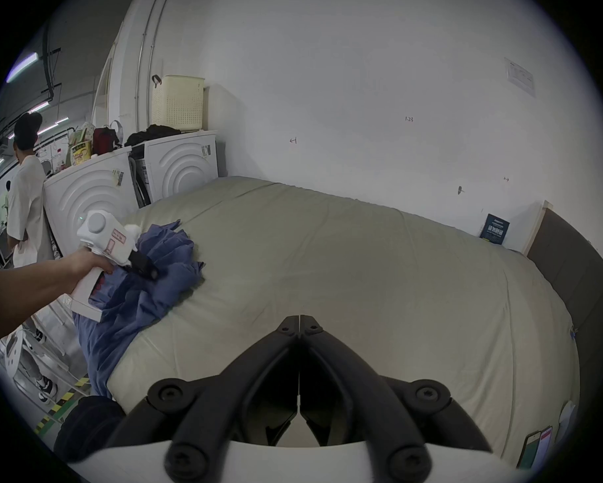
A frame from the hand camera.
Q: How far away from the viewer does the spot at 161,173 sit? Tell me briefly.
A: Roughly 863 millimetres from the viewpoint.
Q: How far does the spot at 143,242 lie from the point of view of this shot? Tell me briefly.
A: Roughly 449 millimetres from the viewpoint.
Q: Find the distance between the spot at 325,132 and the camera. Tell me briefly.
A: About 928 millimetres from the camera.
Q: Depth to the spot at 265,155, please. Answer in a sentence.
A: It's roughly 1182 millimetres from the lens.
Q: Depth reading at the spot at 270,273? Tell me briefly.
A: Roughly 421 millimetres.
